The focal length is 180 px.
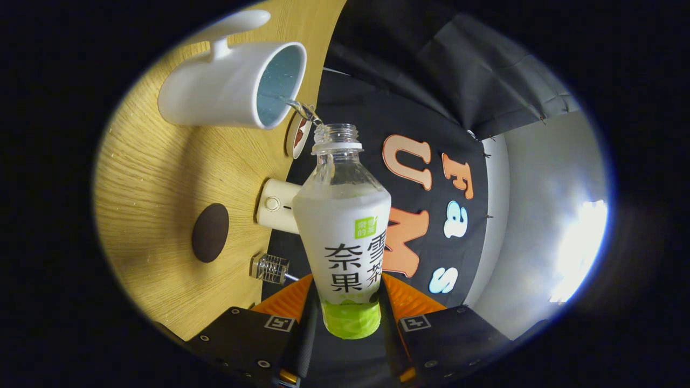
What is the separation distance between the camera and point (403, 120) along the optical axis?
0.788 m

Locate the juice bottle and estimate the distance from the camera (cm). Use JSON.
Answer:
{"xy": [345, 237], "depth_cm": 8.4}

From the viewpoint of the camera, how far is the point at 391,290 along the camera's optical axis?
0.338 feet

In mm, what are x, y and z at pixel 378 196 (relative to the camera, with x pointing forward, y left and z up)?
(86, -15, 3)

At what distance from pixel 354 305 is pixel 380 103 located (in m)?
0.946

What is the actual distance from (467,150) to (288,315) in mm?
1262

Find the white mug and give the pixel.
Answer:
[231, 87]

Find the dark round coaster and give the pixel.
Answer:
[209,233]

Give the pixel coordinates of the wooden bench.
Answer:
[157, 177]

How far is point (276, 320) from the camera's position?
6.3cm

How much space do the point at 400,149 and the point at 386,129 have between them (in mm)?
127

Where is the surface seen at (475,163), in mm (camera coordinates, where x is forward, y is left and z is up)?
(941, -847, 288)

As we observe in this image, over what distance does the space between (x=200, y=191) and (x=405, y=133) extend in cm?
85.0

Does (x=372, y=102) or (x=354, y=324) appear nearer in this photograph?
(x=354, y=324)

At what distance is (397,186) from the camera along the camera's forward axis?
2.366ft

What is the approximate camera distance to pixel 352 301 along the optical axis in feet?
0.332

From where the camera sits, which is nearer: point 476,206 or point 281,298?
point 281,298

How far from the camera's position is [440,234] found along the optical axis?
0.758m

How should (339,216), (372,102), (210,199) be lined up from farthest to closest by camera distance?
(372,102) > (210,199) > (339,216)

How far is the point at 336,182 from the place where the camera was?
3.40 inches

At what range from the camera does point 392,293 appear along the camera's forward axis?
99 mm
